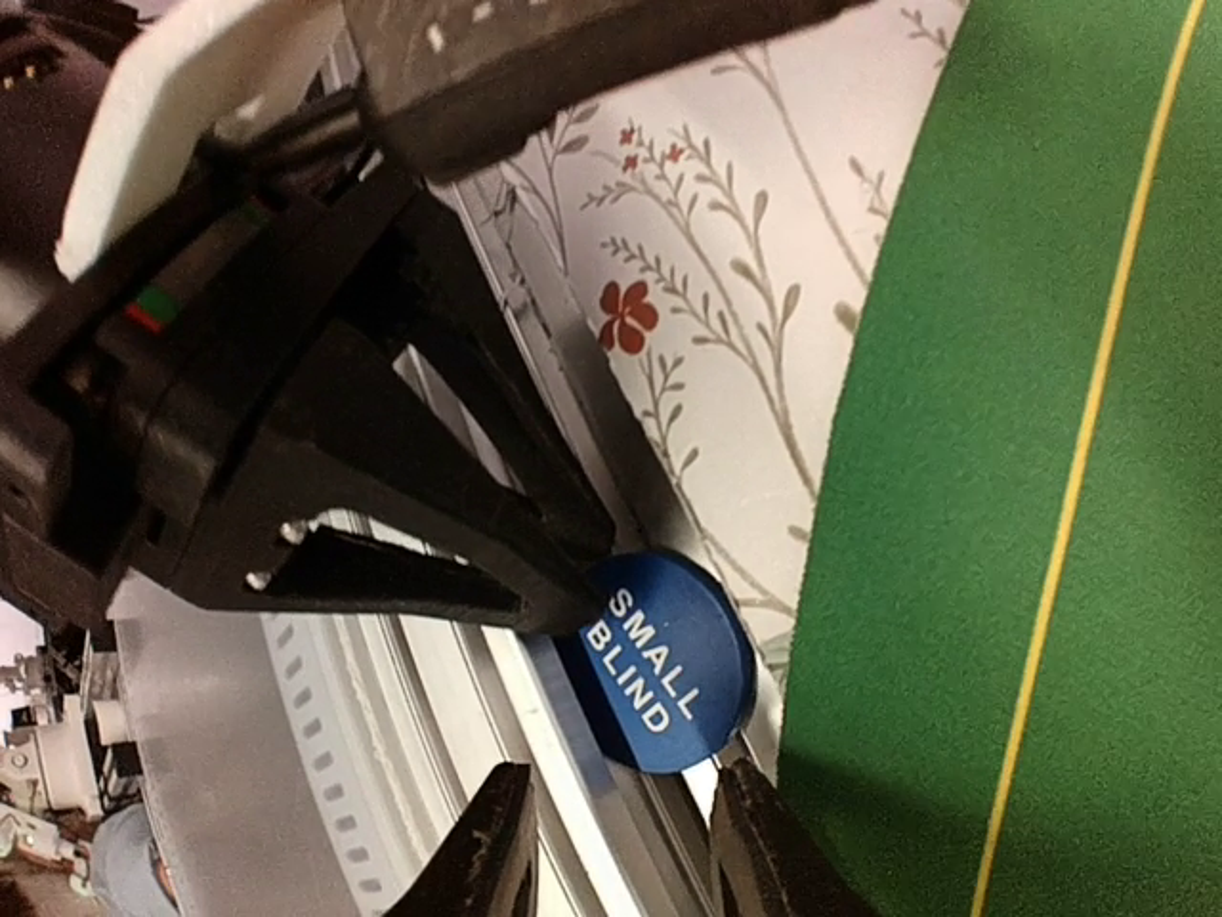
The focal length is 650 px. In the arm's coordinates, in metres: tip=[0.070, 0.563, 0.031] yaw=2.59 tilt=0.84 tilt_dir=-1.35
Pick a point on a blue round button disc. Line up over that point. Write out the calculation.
Blue round button disc: at (663, 667)
Going straight down, the gripper lands at: (720, 738)
Error right in the image ~ -0.013 m
Error up in the image ~ 0.013 m
Image right, in the arm's axes = (cos(yaw), sin(yaw)) = (cos(2.59), sin(2.59)) = (-0.852, 0.524)
Image up, in the arm's axes = (-sin(yaw), cos(yaw)) = (-0.524, -0.852)
Move = error right * image right + error up * image up = -0.013 * (-0.852, 0.524) + 0.013 * (-0.524, -0.852) = (0.004, -0.018) m
Goal = tip + move = (0.070, 0.563) + (0.004, -0.018) = (0.074, 0.545) m
Distance to move = sqrt(0.004**2 + (-0.018)**2) = 0.018 m
Already lined up (within 0.02 m)? 0.018 < 0.02, so yes
